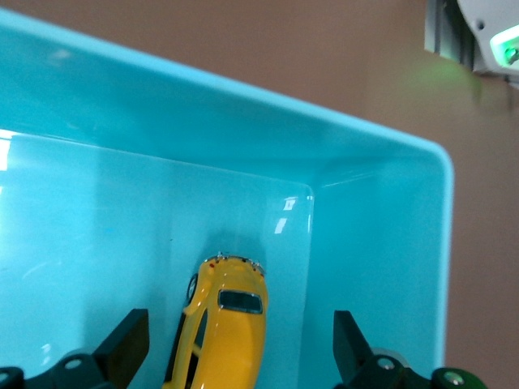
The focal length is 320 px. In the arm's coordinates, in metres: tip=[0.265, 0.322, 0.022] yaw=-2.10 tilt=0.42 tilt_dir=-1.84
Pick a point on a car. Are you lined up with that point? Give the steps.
Car: pixel (227, 325)
Spot straight below the gripper: (242, 316)
Error right in the image ≈ -0.010 m
Error up in the image ≈ -0.001 m
Image right, in the arm's axes = (cos(yaw), sin(yaw)) = (cos(-2.10), sin(-2.10)) = (-0.505, -0.863)
Image up, in the arm's axes = (-sin(yaw), cos(yaw)) = (0.863, -0.505)
Move = error right · image right + error up · image up = -0.010 · (-0.505, -0.863) + (-0.001) · (0.863, -0.505) = (0.004, 0.009) m
Target = tip + move = (0.265, 0.322) + (0.004, 0.009) = (0.269, 0.331) m
Length of the move = √(0.004² + 0.009²) = 0.010 m
Lined up (within 0.02 m)? 0.010 < 0.02, so yes
